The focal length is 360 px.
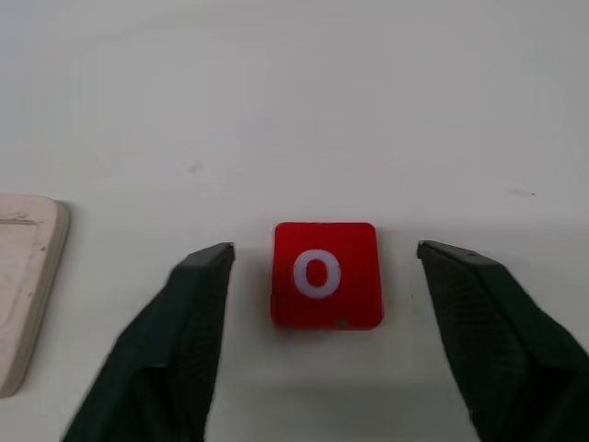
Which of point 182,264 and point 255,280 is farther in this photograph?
point 255,280

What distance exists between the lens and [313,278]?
11.4 cm

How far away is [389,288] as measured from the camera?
0.12 meters

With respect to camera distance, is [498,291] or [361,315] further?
[361,315]

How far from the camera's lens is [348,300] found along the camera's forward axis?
111 mm

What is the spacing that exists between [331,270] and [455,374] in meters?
0.04

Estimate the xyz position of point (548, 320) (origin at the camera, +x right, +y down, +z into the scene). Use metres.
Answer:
(0.046, 0.018, 0.063)

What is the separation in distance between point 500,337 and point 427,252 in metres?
0.04

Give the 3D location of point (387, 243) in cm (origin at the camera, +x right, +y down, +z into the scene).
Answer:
(3.5, 0.8, 13.1)

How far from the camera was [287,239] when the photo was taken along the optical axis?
119 mm

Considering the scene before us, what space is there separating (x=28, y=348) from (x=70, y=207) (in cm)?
5.3

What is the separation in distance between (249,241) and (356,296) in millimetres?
44

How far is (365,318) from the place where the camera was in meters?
0.11

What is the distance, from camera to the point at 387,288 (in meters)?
0.12

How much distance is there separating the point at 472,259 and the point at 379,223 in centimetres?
5.5

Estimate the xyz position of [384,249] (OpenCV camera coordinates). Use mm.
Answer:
(34, 10, 130)

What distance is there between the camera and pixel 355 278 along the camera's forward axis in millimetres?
114

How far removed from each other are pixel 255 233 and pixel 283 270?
0.083ft

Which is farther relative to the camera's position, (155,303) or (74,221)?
(74,221)

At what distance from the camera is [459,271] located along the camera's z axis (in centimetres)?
8.1

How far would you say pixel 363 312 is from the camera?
0.11 m
